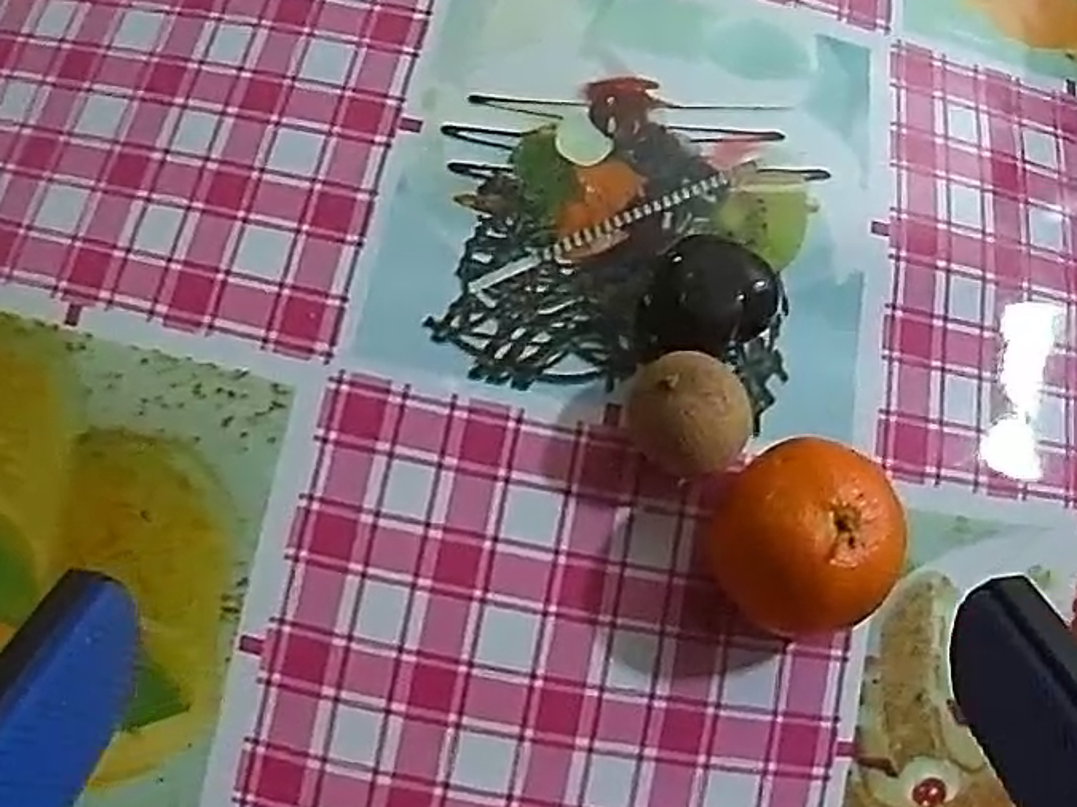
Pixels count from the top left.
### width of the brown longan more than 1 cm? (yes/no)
yes

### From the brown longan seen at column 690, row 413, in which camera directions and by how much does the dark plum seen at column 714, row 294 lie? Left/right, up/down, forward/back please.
right: 0.7 cm / up: 2.3 cm / forward: 1.3 cm

